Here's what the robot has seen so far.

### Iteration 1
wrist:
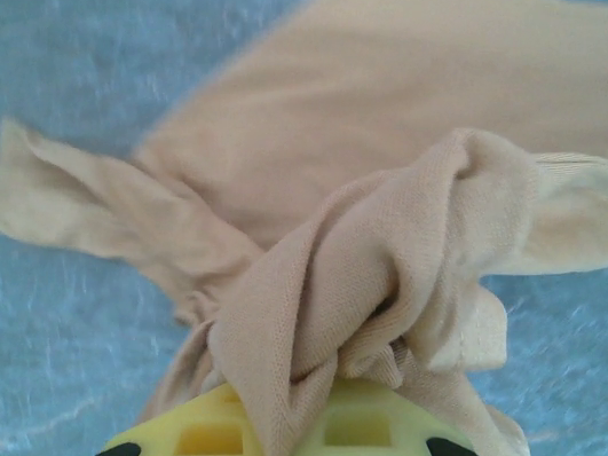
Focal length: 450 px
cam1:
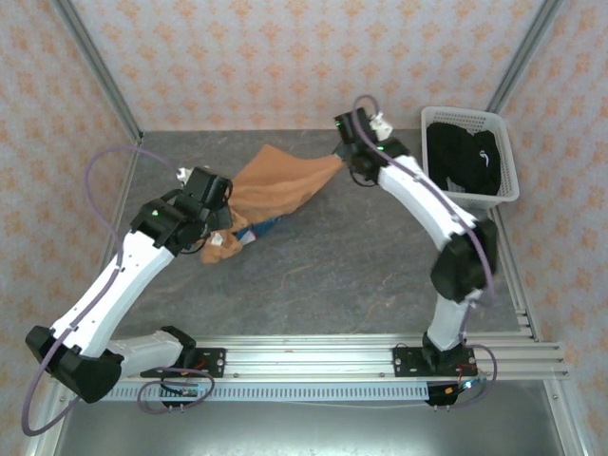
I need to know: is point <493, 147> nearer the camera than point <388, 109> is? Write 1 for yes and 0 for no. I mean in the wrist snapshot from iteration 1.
1

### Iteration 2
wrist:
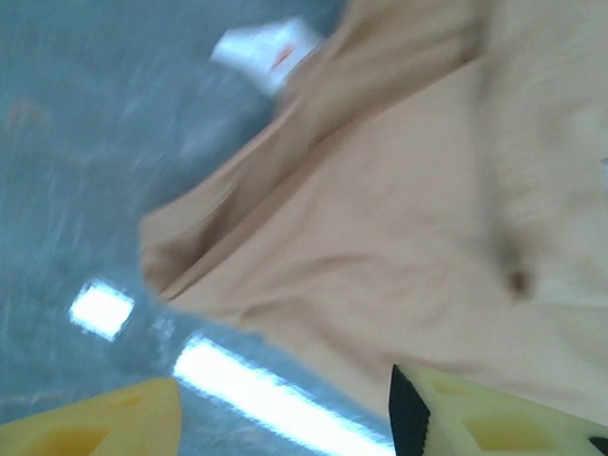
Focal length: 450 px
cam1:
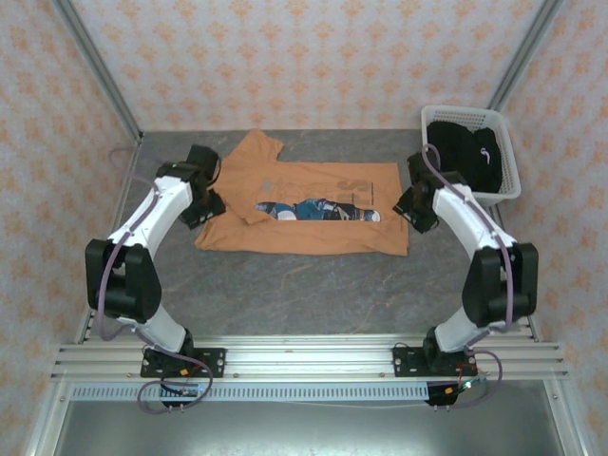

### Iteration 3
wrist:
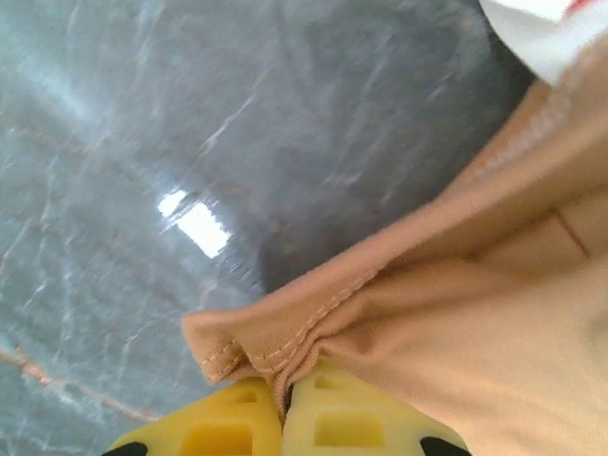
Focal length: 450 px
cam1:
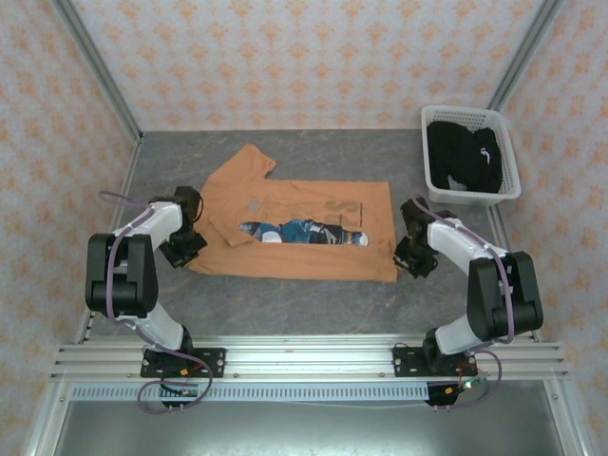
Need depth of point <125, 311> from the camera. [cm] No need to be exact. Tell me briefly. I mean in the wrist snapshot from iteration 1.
The depth is 32cm.
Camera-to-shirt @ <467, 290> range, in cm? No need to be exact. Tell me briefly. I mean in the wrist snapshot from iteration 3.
Depth: 10cm.
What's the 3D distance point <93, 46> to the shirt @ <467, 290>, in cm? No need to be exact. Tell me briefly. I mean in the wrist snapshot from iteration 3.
10cm
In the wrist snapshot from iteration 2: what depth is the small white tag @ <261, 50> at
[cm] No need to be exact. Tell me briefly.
It's about 18cm away.
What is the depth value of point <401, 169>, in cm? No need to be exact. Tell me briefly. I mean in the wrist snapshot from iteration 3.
I'd say 9cm.
